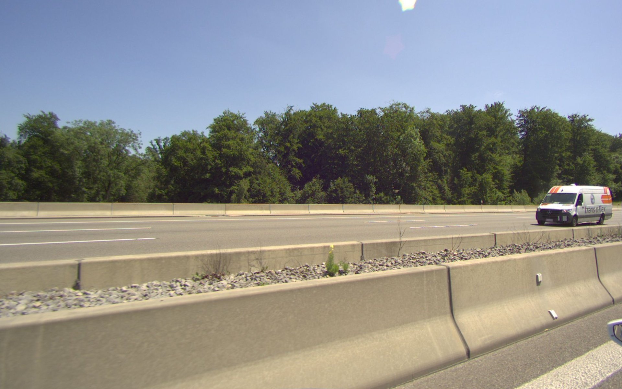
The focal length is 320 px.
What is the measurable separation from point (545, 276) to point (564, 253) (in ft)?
2.25

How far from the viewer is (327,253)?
4543 millimetres

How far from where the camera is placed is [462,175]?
249 feet

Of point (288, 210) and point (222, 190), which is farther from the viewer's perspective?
point (222, 190)

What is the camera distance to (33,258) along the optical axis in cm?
686

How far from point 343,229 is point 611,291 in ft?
31.0

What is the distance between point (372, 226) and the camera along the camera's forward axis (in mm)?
15512

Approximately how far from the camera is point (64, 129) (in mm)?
65624

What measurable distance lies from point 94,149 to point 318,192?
4809cm

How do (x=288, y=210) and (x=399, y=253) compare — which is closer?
(x=399, y=253)

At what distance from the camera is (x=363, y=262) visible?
4467mm

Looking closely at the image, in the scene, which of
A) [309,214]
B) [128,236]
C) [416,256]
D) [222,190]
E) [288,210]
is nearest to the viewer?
[416,256]

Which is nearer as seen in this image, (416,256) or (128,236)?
(416,256)

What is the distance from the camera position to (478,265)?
353cm

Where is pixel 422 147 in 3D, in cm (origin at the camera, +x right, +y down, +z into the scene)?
(2350, -1009, 6846)

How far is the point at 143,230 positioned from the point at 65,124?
73.2 meters

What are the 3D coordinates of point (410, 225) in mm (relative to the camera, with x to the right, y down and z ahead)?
(5017, 1422, 16436)

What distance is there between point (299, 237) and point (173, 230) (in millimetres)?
4966

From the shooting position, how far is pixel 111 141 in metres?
73.0

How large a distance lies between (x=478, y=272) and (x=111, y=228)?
516 inches

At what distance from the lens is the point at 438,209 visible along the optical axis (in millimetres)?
34390

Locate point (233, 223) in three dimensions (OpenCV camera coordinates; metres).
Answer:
(-3.94, 1.25, 15.67)

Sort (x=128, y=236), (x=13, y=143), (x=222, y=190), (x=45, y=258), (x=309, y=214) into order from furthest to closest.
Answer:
(x=13, y=143) → (x=222, y=190) → (x=309, y=214) → (x=128, y=236) → (x=45, y=258)
